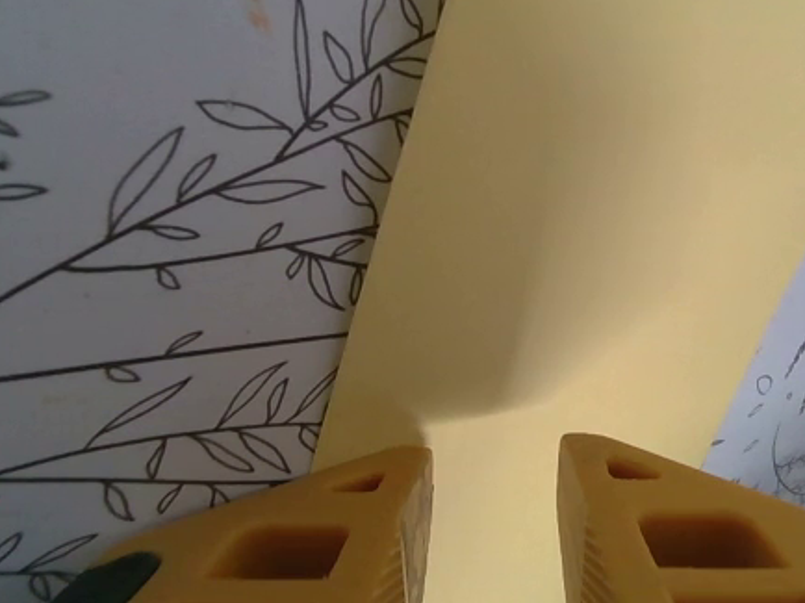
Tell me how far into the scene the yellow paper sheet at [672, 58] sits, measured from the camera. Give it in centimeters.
Close to 8.4 cm.
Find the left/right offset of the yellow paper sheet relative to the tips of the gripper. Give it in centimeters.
Best guess: 2.1 cm right.
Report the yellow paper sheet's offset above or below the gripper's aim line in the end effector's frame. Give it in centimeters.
It's 5.0 cm up.
